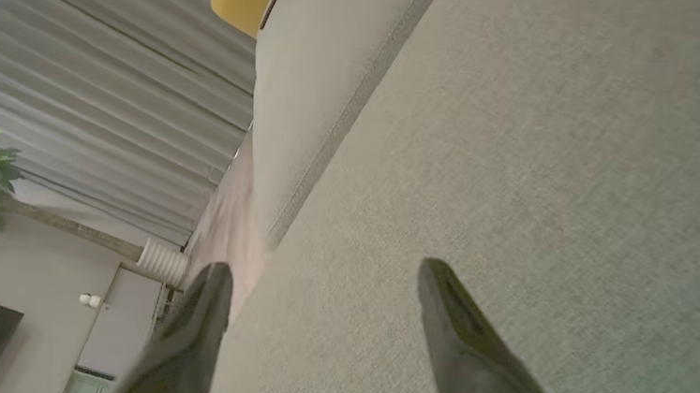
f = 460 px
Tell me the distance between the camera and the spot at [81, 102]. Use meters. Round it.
3.7 m.

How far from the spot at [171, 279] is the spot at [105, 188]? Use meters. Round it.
1.2 m.

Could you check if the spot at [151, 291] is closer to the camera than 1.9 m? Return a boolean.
False

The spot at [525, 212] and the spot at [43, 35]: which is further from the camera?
The spot at [43, 35].

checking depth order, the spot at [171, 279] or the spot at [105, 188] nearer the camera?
The spot at [171, 279].

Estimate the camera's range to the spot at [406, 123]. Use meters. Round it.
0.3 m.

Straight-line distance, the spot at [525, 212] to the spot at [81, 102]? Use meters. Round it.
4.3 m.

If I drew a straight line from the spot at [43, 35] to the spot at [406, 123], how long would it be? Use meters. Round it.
4.1 m.

